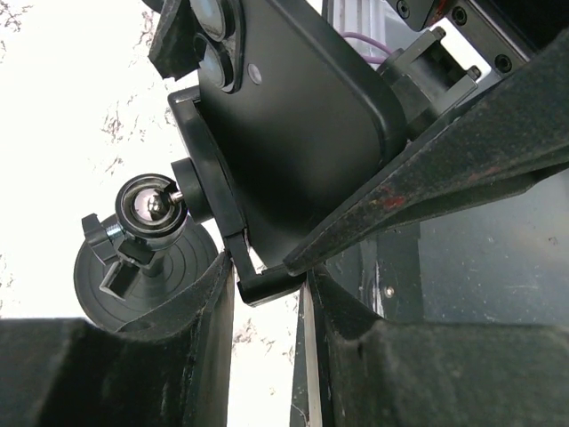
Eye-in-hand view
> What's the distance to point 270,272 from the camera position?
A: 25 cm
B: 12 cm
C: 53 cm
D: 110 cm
B
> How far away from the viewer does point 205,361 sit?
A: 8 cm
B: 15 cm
A
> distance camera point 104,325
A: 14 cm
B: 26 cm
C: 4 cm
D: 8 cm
B
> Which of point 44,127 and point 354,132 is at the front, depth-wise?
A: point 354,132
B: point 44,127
A
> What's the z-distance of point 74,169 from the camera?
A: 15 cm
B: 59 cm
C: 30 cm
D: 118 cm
C
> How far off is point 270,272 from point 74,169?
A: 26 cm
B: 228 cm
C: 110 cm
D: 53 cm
A
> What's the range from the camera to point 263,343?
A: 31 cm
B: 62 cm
A
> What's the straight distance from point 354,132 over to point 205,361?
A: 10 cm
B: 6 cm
B
